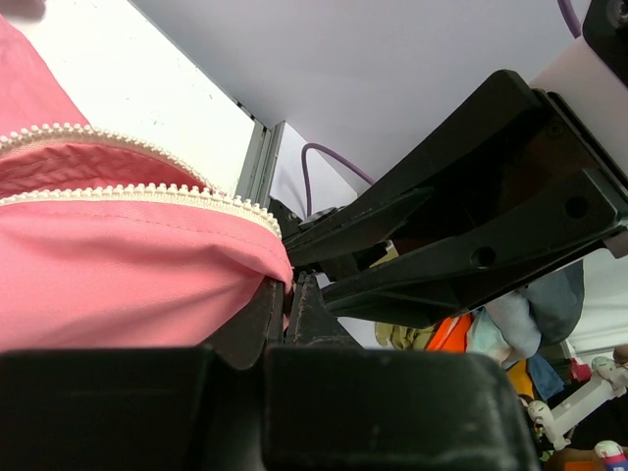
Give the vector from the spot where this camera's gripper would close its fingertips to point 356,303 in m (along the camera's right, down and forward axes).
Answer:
(0.027, 0.011, 0.019)

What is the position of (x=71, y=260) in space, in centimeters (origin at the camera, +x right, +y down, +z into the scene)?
(-7.7, 0.7, 12.5)

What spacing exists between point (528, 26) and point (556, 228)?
0.534 meters

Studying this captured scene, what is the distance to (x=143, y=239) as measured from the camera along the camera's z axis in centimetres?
12.4

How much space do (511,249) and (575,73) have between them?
0.221 ft

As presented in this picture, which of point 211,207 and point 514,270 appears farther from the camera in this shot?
point 514,270

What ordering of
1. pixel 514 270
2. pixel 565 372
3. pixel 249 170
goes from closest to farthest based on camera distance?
pixel 514 270
pixel 249 170
pixel 565 372

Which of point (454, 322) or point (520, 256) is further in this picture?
point (454, 322)

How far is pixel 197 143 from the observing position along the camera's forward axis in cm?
49.4

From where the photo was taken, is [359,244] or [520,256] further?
[359,244]

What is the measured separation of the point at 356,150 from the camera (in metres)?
0.727

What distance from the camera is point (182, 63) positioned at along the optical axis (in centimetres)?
52.8

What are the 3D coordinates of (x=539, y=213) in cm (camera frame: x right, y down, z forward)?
(8.0, -0.9, 13.1)

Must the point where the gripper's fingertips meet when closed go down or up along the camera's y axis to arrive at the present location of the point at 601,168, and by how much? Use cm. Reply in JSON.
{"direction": "up", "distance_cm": 4.1}

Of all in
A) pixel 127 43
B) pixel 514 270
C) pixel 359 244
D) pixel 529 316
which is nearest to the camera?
pixel 514 270

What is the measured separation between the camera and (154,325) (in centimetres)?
13.4

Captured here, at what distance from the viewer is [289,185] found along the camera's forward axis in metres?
0.621

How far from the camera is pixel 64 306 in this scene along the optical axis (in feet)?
0.409

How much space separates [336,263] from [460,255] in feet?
0.968

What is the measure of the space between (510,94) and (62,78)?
0.407 metres

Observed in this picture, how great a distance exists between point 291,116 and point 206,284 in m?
0.588

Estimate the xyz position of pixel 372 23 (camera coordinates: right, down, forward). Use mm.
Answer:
(93, -305, 540)

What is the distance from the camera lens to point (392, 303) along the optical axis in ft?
0.601

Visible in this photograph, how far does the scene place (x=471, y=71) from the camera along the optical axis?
585 mm

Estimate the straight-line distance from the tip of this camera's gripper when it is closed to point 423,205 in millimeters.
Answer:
72

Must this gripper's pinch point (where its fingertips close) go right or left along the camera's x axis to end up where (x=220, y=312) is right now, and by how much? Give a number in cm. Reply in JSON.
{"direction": "left", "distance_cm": 2.6}

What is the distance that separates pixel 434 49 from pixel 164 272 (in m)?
0.569
